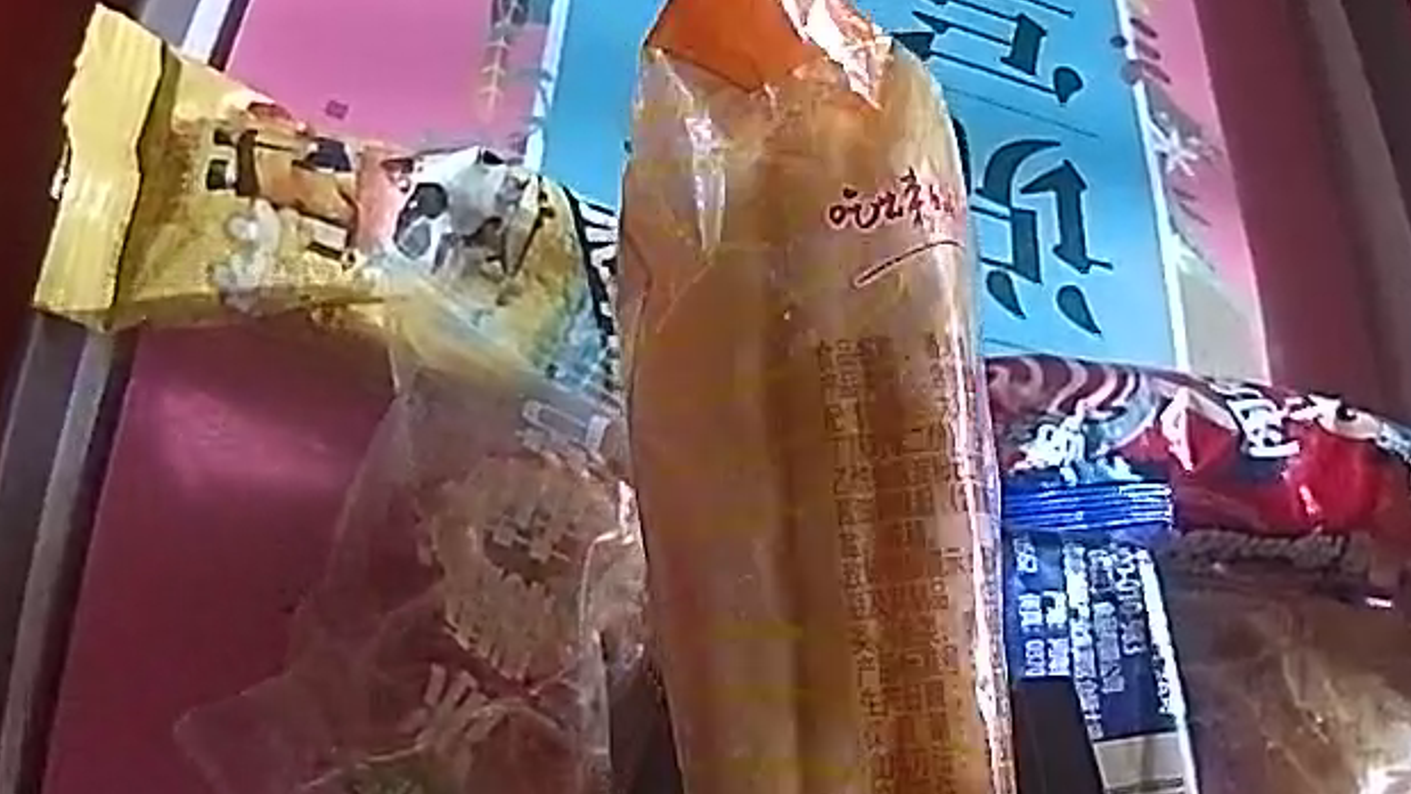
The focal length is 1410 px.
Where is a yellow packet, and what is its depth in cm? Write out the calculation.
Position in the image: (817, 480)
Edges: (649, 614), (999, 581)
Size in pixels = sqrt((999 - 649)**2 + (614 - 581)**2) = 352 px
Real size ~ 2.5 cm
Distance = focal length * real size / size in pixels = 1410 * 2.5 / 352 = 10.0 cm
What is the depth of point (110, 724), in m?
0.134
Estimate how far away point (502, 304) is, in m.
0.159
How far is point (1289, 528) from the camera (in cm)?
20.2
